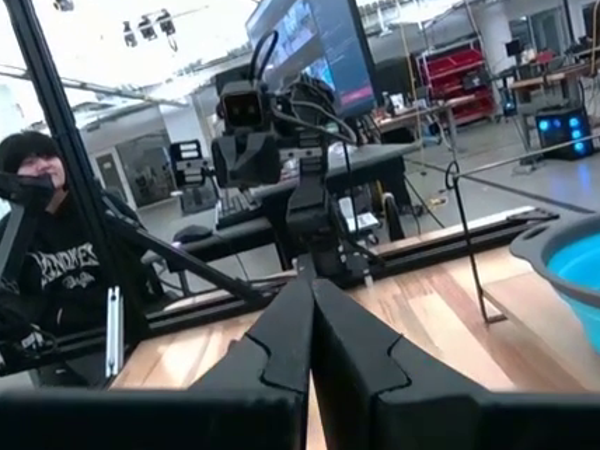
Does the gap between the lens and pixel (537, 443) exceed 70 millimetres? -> no
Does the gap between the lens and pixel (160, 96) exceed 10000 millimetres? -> no
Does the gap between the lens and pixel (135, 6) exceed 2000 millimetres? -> yes
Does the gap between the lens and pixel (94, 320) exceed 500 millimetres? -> yes
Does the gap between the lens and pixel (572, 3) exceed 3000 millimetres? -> yes
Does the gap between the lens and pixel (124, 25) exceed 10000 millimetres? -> no
